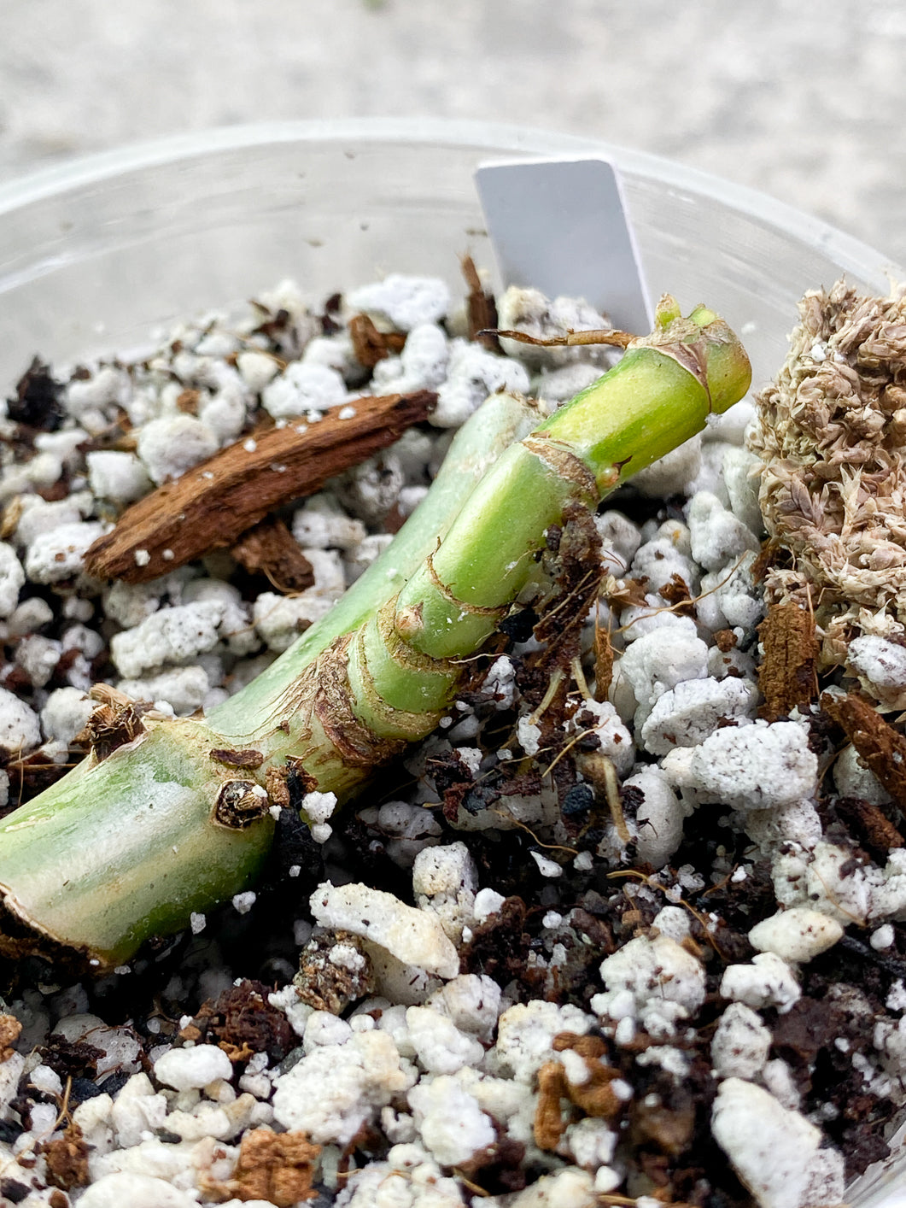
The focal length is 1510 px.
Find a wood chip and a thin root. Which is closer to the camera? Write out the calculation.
Wood chip: at (249, 484), depth ~ 16.2 cm
Thin root: at (567, 338), depth ~ 13.7 cm
Compare the depths: 13.7 < 16.2
Closer to the camera: thin root
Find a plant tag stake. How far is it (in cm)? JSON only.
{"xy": [565, 233], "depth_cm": 17.1}
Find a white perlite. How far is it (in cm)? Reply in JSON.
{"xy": [748, 766], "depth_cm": 12.6}
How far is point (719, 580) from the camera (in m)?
0.148
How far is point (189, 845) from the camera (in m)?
0.133
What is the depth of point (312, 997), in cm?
12.8
